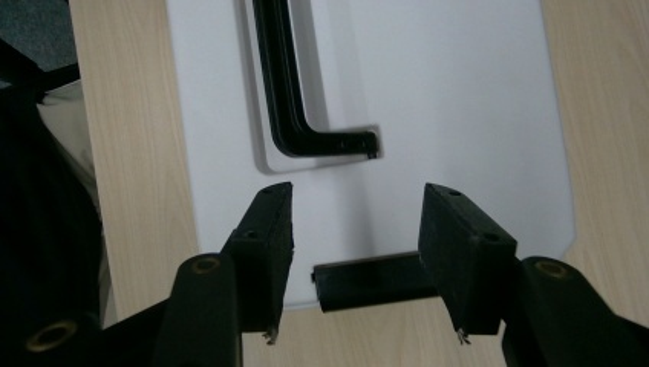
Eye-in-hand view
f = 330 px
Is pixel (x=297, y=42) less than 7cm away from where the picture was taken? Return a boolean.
False
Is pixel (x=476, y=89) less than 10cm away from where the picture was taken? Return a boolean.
False
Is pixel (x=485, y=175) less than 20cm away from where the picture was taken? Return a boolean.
True
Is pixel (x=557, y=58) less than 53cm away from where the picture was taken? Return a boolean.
True
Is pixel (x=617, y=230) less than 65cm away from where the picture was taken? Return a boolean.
True
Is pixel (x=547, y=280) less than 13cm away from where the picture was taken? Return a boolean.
True
